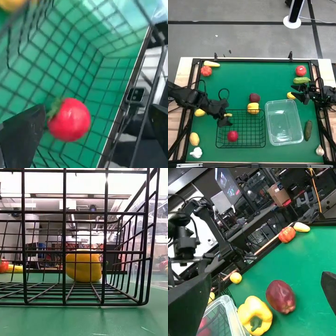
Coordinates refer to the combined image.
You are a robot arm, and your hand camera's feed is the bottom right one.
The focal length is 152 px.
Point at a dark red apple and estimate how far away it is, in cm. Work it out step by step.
Position in the image: (280, 297)
Endpoints: (268, 284), (293, 309)
Size in the image = √((293 - 268)² + (309 - 284)²) = 35 px
Physical size ≈ 7.9 cm
Depth = focal length × physical size / size in the image = 152 × 7.9 / 35 = 34.3 cm
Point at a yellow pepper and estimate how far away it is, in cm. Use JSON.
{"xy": [254, 313], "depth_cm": 32.4}
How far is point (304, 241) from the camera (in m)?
0.613
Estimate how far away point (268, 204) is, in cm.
261.4
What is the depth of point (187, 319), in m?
0.076
